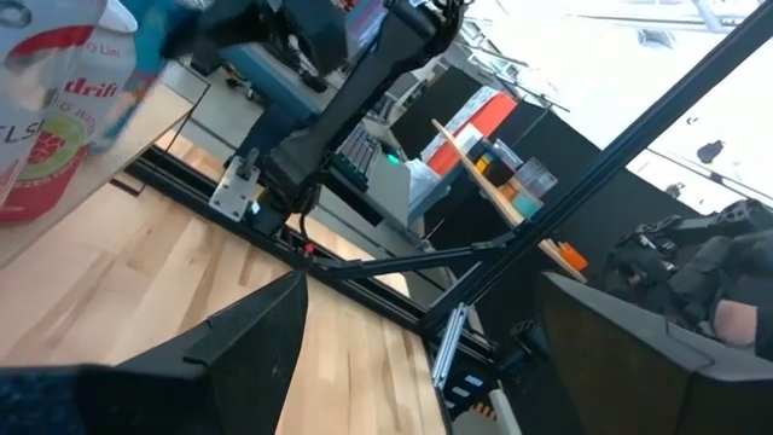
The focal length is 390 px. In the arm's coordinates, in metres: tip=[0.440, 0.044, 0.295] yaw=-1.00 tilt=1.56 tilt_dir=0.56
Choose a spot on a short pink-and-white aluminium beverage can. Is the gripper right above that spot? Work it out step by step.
Short pink-and-white aluminium beverage can: at (46, 25)
Going straight down, the gripper lands: below the image
Gap right in the image: about -0.125 m
Gap up in the image: about 0.022 m
Image right, in the arm's axes = (cos(yaw), sin(yaw)) = (cos(-1.00), sin(-1.00)) = (0.540, -0.841)
Image up, in the arm's axes = (-sin(yaw), cos(yaw)) = (0.841, 0.540)
Move = gap right * image right + gap up * image up = -0.125 * (0.540, -0.841) + 0.022 * (0.841, 0.540) = (-0.049, 0.117) m
Target = tip + move = (0.440, 0.044) + (-0.049, 0.117) = (0.391, 0.161) m
Distance to move = sqrt((-0.049)^2 + 0.117^2) = 0.127 m
Lined up (within 0.02 m)? 0.127 >= 0.02, so no
